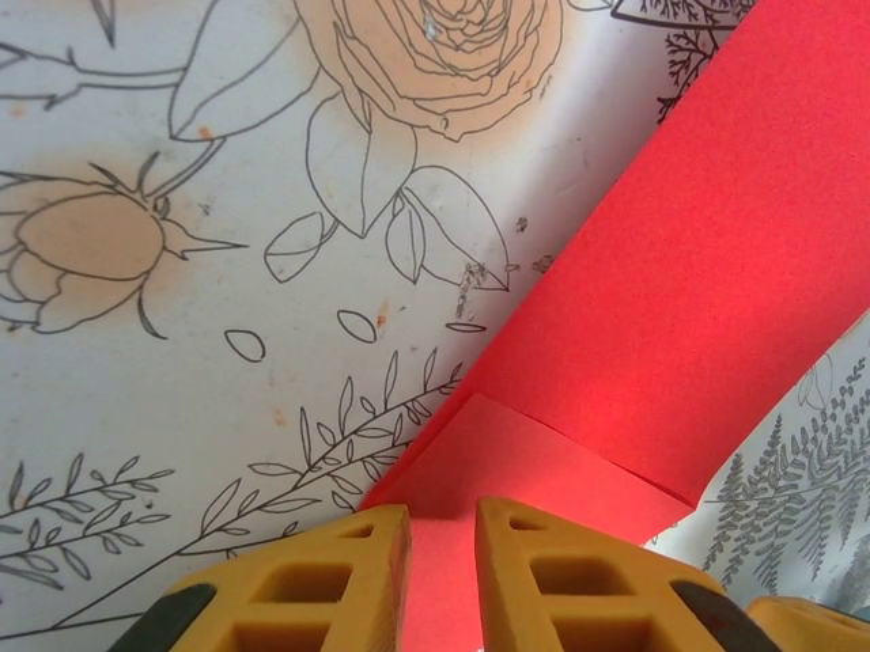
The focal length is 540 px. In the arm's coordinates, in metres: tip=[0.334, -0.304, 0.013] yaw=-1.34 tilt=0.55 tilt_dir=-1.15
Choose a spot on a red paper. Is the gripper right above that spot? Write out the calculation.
Red paper: at (491, 451)
Going straight down, the gripper lands at: (435, 519)
Gap right in the picture ≈ 0.011 m
Gap up in the picture ≈ 0.012 m
Picture right, in the arm's axes = (cos(yaw), sin(yaw)) = (cos(-1.34), sin(-1.34)) = (0.229, -0.973)
Picture up, in the arm's axes = (-sin(yaw), cos(yaw)) = (0.973, 0.229)
Move = gap right · picture right + gap up · picture up = 0.011 · (0.229, -0.973) + 0.012 · (0.973, 0.229) = (0.014, -0.008) m
Goal = tip + move = (0.334, -0.304) + (0.014, -0.008) = (0.348, -0.312) m
Distance to move = √(0.014² + (-0.008)²) = 0.016 m
Lined up (within 0.02 m)? 0.016 < 0.02, so yes
